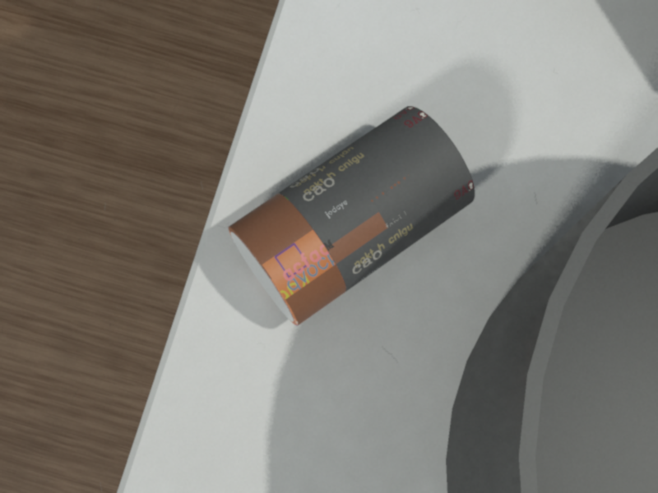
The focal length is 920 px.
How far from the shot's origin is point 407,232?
24.7cm

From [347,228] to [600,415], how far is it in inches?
3.56

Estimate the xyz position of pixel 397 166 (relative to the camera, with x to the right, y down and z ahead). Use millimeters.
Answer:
(18, -21, 243)

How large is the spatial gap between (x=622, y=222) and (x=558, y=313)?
110 millimetres

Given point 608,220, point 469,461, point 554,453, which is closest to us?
point 608,220

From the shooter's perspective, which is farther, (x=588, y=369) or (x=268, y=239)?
(x=588, y=369)

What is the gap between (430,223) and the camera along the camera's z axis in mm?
250

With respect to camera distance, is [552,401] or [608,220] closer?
[608,220]

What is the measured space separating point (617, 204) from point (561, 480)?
0.106 metres

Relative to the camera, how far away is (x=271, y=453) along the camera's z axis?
0.257 meters

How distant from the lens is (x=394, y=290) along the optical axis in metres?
0.269

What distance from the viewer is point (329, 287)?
24.3 centimetres

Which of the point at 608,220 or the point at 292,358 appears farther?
the point at 292,358

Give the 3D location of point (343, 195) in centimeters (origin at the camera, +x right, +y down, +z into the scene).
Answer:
(0.4, -1.3, 24.1)

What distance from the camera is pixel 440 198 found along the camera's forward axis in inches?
9.72

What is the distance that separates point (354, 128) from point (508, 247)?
0.192 ft

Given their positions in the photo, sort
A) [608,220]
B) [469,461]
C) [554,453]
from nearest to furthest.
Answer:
[608,220], [469,461], [554,453]

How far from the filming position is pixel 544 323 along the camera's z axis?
17.2 cm

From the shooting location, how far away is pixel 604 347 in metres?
0.263

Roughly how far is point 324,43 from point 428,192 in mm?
70

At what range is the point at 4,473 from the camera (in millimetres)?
1053

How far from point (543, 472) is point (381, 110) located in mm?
116

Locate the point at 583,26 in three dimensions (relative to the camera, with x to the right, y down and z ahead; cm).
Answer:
(8.0, -6.9, 29.1)
